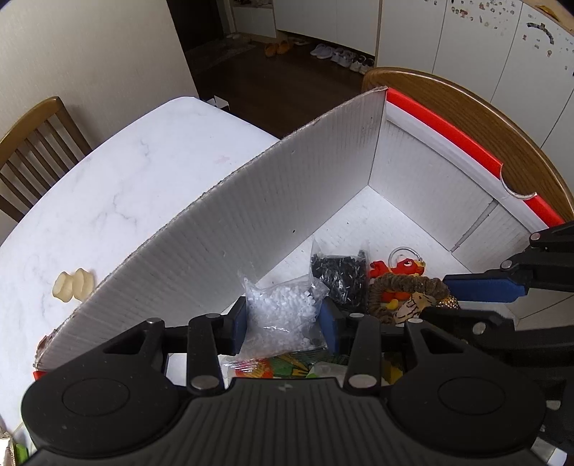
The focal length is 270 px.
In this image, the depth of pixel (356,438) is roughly 1.6 inches.
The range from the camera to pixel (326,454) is 1.4 inches.
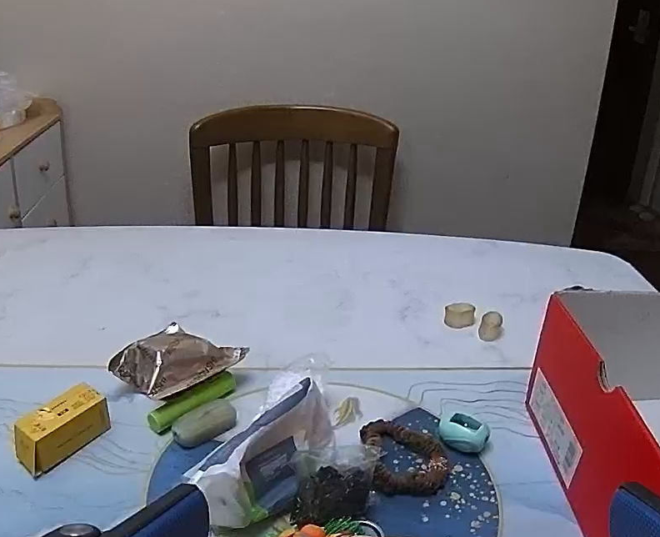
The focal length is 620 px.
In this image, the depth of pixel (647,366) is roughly 19.4 inches.
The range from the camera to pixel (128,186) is 57.1 inches.
